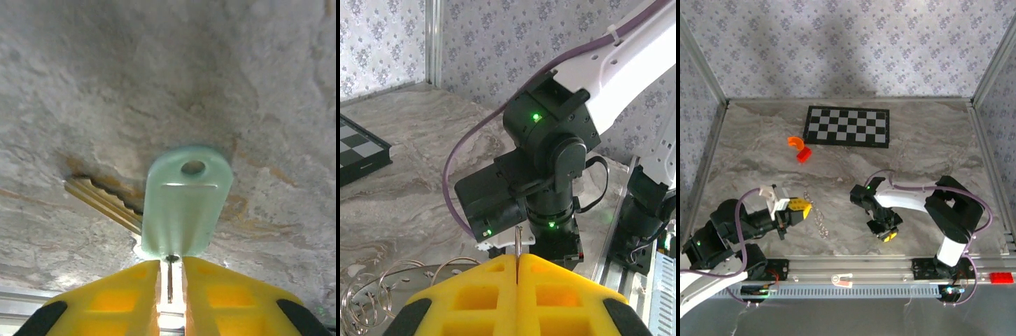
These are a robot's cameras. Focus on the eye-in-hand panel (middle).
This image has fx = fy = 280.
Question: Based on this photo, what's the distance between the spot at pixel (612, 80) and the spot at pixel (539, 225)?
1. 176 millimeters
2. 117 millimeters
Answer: 1

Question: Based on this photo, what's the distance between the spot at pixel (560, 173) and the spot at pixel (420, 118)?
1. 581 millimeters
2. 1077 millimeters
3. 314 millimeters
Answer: 1

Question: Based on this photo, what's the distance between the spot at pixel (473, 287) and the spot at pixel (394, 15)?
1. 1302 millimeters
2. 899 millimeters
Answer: 2

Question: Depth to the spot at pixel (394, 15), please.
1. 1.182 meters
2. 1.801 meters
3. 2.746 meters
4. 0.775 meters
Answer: 4

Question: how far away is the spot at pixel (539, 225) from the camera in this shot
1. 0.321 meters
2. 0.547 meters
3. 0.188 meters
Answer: 1

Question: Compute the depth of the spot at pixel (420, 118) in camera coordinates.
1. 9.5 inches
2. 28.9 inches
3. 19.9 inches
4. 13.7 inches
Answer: 2

